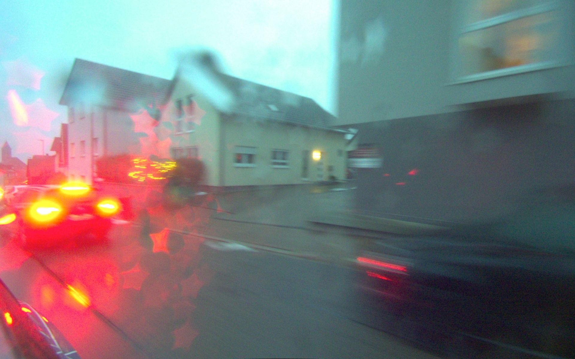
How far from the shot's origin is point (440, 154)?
259 inches

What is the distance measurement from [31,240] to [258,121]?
1260 cm

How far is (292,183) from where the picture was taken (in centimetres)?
1992

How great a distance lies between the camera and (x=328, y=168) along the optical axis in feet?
74.2

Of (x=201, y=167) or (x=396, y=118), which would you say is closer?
(x=396, y=118)

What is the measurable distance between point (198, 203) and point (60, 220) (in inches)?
294

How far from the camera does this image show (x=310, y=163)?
2114 centimetres

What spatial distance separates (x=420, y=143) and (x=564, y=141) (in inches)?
95.7

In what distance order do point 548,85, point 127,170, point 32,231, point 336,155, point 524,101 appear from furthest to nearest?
1. point 336,155
2. point 127,170
3. point 32,231
4. point 524,101
5. point 548,85

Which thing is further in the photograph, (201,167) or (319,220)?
(201,167)

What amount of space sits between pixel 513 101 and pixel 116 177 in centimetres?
1749

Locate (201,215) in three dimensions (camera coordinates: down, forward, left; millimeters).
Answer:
(1404, 11773, 3193)

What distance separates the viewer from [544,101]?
17.1ft

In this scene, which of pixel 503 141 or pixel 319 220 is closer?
pixel 503 141

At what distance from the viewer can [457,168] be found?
20.7ft

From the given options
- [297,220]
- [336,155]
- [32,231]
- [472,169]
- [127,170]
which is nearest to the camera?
[472,169]

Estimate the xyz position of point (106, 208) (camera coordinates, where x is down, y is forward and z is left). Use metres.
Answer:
(0.73, 7.55, 4.47)

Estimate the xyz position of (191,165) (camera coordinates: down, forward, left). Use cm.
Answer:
(-68, 1572, 480)

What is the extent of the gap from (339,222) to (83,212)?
6.21 metres

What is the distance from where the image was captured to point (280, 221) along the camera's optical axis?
9135 millimetres

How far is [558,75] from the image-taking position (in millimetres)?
4627

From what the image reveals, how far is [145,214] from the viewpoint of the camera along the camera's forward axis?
13.5 metres

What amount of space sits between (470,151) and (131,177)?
14428 mm
